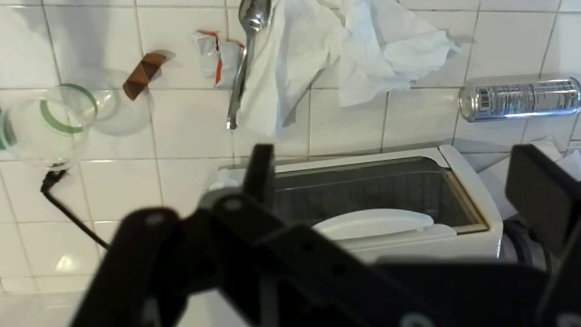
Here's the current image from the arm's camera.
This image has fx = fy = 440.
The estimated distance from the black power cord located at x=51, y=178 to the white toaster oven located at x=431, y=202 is fifty-five centimetres.
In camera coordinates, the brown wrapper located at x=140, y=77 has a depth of fifty-seven centimetres.
